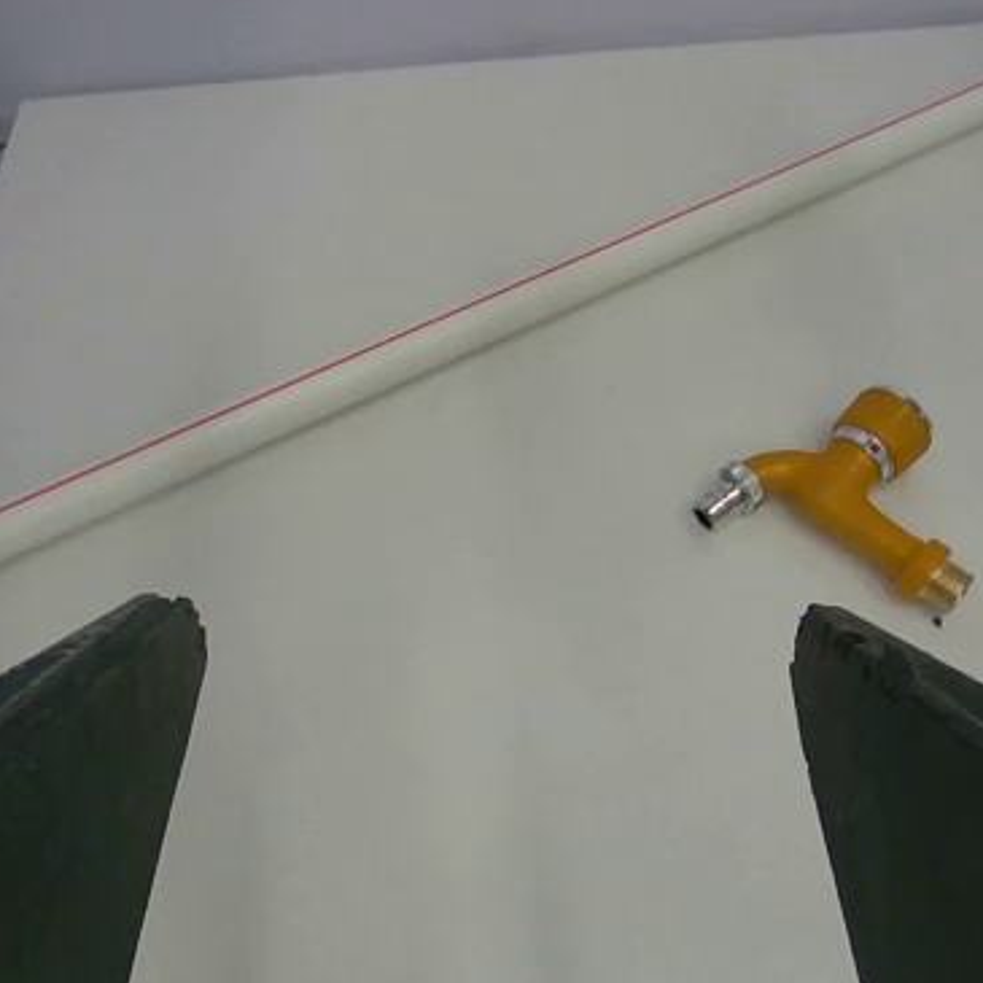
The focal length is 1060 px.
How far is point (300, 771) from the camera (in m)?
0.41
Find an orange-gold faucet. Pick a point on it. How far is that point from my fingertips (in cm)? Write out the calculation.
Where the fingertips would meet: at (493, 628), depth ≈ 14.9 cm
Orange-gold faucet: at (882, 437), depth ≈ 45.8 cm
Forward = object depth − fingertip depth = 45.8 − 14.9 = 30.9 cm
Right of the fingertips ≈ 16.1 cm
Down from the fingertips ≈ -4.5 cm
Distance = √(forward² + right² + down²) = √(30.9² + 16.1² + (-4.5)²) = 35.1 cm
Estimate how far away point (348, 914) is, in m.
0.38
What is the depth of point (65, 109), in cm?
67.6
